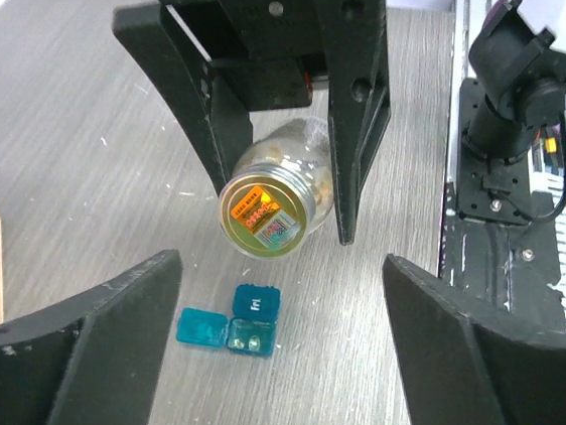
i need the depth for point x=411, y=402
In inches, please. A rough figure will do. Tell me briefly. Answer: The camera sees point x=411, y=402 at a depth of 5 inches.
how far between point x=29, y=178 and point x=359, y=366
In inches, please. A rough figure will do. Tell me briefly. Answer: Measured in 3D, the distance from point x=29, y=178 to point x=359, y=366 is 16 inches.
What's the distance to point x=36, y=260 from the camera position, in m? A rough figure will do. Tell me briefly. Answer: The camera is separated from point x=36, y=260 by 0.40 meters.
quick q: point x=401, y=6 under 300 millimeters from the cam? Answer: no
